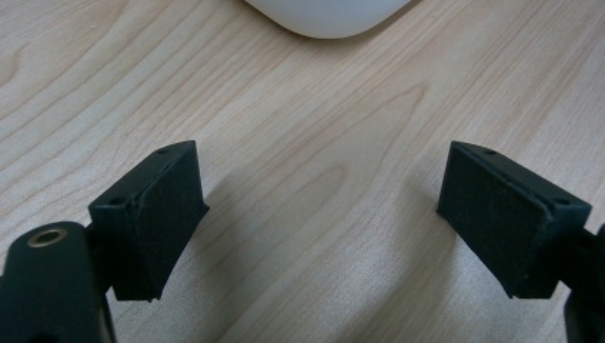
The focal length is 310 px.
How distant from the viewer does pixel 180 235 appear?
81mm

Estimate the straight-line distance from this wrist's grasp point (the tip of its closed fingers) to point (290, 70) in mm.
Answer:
51

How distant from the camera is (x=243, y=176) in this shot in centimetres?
10.7

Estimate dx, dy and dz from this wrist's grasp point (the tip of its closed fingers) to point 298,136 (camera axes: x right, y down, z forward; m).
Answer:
(-0.011, -0.019, 0.001)

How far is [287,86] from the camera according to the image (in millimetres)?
122

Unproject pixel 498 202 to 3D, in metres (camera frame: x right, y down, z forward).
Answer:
(0.046, 0.007, 0.072)

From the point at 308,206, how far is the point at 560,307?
0.260 feet

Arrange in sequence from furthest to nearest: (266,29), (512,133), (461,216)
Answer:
(266,29)
(512,133)
(461,216)

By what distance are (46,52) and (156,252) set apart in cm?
11.8

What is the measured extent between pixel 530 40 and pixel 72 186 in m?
0.191

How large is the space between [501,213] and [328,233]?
0.157 feet

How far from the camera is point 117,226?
0.062m

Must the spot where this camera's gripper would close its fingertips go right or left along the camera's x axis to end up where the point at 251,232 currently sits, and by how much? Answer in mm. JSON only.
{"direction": "left", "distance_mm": 26}

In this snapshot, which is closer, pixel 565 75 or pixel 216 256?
pixel 216 256

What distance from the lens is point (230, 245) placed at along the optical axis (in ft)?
0.320

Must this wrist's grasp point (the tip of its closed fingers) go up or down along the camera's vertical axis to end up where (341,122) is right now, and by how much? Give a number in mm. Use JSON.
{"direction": "up", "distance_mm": 25}

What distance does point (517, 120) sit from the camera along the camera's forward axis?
117 mm

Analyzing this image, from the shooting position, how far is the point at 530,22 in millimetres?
138

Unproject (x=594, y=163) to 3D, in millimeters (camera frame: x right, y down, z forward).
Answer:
(105, -3, 110)

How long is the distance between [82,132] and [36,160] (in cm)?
1.8

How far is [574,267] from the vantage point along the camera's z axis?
0.061m

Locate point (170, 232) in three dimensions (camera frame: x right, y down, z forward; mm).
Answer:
(-32, 15, 75)

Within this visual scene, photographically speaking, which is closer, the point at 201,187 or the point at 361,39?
the point at 201,187

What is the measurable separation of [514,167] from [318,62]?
3.23 inches

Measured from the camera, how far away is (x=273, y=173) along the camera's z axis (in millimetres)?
107

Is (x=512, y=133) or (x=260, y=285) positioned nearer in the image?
(x=260, y=285)

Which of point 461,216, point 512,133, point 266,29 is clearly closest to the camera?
point 461,216
